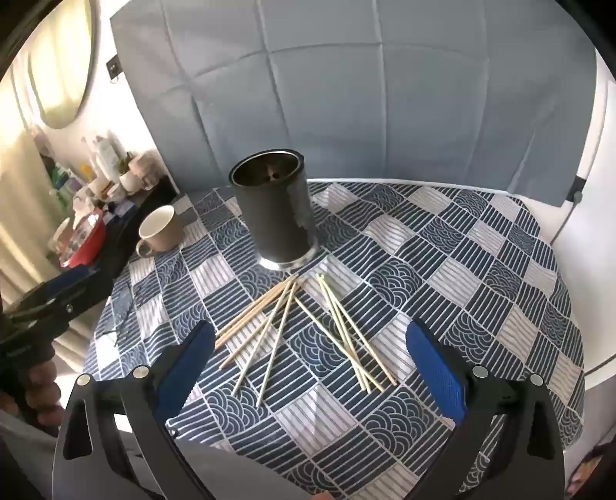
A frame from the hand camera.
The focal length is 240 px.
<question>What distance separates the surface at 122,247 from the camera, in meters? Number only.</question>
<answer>0.46</answer>
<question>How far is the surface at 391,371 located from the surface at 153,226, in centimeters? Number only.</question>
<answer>55</answer>
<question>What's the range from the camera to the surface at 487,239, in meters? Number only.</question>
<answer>0.37</answer>
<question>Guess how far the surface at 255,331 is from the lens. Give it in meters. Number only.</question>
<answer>0.33</answer>
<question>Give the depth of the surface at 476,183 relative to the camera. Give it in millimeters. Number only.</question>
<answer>440</answer>
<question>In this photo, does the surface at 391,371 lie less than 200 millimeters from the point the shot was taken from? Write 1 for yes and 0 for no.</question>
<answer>0</answer>
